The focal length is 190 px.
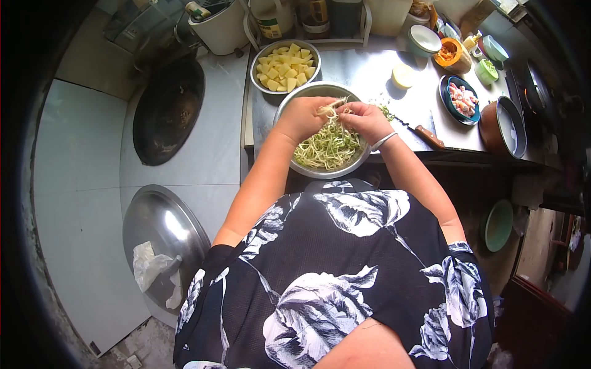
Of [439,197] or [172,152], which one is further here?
[172,152]

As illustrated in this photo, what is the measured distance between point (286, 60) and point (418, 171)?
47.2 cm

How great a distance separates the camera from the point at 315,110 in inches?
12.06

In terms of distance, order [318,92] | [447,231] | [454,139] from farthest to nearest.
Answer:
[454,139] > [318,92] > [447,231]

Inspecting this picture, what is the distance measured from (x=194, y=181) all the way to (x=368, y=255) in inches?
22.62

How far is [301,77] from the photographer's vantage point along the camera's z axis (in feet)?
1.577

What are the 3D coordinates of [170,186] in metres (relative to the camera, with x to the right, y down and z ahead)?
(-0.493, -0.015, 0.543)

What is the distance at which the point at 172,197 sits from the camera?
53.3 cm

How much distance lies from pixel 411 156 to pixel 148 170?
869mm

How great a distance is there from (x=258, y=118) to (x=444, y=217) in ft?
1.845

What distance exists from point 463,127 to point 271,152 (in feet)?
2.191

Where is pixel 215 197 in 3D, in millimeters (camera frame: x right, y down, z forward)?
(-299, 21, 547)

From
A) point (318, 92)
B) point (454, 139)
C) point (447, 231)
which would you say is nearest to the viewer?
point (447, 231)

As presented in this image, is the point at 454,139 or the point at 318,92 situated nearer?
the point at 318,92

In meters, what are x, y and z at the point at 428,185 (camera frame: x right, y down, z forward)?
(0.212, -0.010, 0.291)

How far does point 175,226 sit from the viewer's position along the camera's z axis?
543 mm

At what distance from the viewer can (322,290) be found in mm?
162

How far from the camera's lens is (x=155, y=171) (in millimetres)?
552

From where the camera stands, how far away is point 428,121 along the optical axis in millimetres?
499

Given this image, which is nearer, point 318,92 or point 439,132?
point 318,92

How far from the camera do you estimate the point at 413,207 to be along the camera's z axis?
0.242m

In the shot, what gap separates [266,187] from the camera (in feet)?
0.963

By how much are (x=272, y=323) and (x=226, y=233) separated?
0.158 metres
